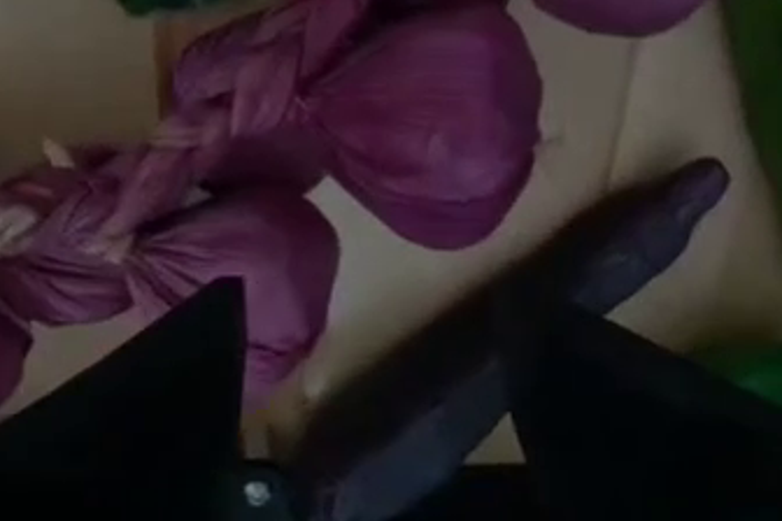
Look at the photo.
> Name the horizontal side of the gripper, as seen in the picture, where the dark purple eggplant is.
Right.
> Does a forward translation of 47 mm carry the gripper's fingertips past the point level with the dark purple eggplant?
Nope.
